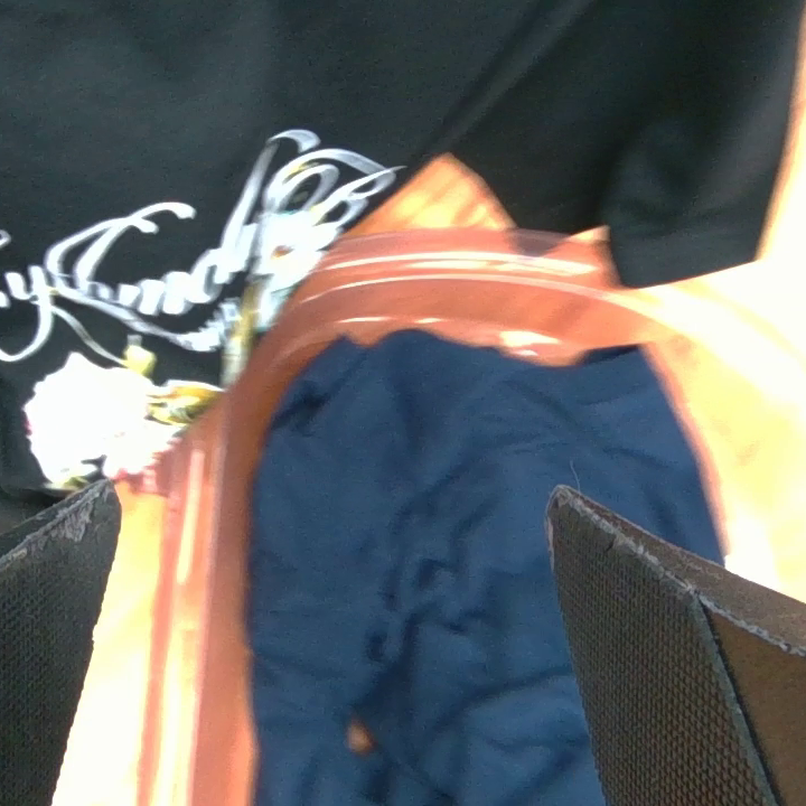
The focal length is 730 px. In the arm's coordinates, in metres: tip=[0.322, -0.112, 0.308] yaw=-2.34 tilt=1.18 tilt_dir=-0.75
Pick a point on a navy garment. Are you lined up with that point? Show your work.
Navy garment: at (431, 432)
Where the gripper would land if lowered straight down: (351, 585)
Offset right in the image ≈ 0.044 m
Offset up in the image ≈ 0.081 m
Image right, in the arm's axes = (cos(yaw), sin(yaw)) = (cos(-2.34), sin(-2.34)) = (-0.696, -0.718)
Image up, in the arm's axes = (-sin(yaw), cos(yaw)) = (0.718, -0.696)
Move = offset right × image right + offset up × image up = 0.044 × (-0.696, -0.718) + 0.081 × (0.718, -0.696) = (0.028, -0.088) m
New position = tip + move = (0.322, -0.112) + (0.028, -0.088) = (0.350, -0.200) m
Length of the move = √(0.028² + (-0.088)²) = 0.092 m
Lined up (within 0.02 m)? 0.092 ≥ 0.02, so no
